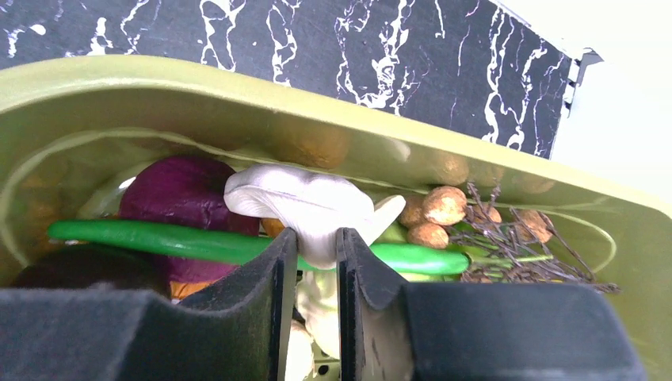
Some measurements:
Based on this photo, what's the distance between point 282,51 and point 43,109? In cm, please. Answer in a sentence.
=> A string stretched from point 282,51 to point 43,109 would measure 21.1 centimeters.
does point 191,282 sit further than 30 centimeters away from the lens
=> No.
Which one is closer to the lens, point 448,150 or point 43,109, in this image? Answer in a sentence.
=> Looking at point 448,150 and point 43,109, the camera sits closer to point 43,109.
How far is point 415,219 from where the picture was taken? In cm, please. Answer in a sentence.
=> Point 415,219 sits 20.9 centimeters from the camera.
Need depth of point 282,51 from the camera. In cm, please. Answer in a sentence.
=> From where the picture was taken, point 282,51 is about 27.0 centimeters away.
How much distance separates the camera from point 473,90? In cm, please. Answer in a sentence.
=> The camera is separated from point 473,90 by 35.1 centimeters.
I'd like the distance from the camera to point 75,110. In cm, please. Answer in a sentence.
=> The distance between the lens and point 75,110 is 9.0 centimeters.
